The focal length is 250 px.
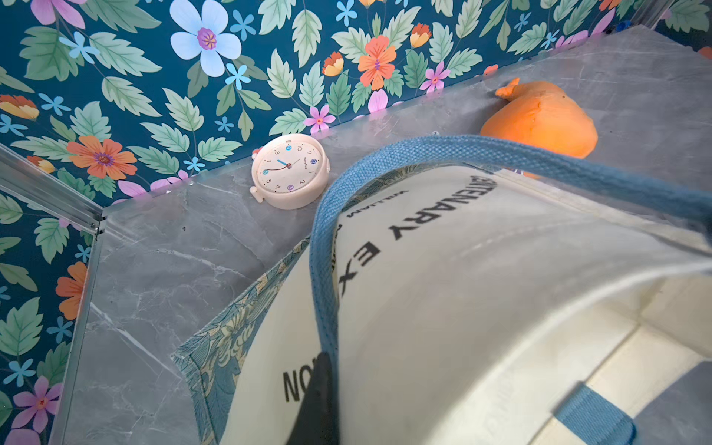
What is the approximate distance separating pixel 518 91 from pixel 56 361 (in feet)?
2.747

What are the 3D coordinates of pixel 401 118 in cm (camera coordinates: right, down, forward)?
(11.1, -19.3, 48.3)

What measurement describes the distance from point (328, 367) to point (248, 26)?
0.425 metres

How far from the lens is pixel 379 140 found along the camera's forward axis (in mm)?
462

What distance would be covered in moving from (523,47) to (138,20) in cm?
65.5

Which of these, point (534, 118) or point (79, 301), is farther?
point (79, 301)

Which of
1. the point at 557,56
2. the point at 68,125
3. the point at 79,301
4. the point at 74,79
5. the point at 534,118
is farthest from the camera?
the point at 557,56

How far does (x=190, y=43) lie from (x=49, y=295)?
43.2 cm

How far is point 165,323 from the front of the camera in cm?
35.2

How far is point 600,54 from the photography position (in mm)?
493

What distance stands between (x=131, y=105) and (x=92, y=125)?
7.1 centimetres

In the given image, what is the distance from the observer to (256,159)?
0.419m

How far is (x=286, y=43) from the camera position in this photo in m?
0.377

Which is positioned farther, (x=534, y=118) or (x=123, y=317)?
(x=123, y=317)

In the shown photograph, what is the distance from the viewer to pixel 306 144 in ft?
1.412

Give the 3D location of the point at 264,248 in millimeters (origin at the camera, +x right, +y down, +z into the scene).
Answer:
(-123, 36, 385)

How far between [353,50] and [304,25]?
86 mm

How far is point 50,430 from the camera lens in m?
0.334

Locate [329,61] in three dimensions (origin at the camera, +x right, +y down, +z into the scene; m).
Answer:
(-0.024, -0.253, 0.412)

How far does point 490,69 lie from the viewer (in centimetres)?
51.3

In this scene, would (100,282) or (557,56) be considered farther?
(557,56)

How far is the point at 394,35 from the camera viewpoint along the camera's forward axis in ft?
1.357

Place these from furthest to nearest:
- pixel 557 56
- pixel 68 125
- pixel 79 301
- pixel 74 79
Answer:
1. pixel 557 56
2. pixel 79 301
3. pixel 68 125
4. pixel 74 79
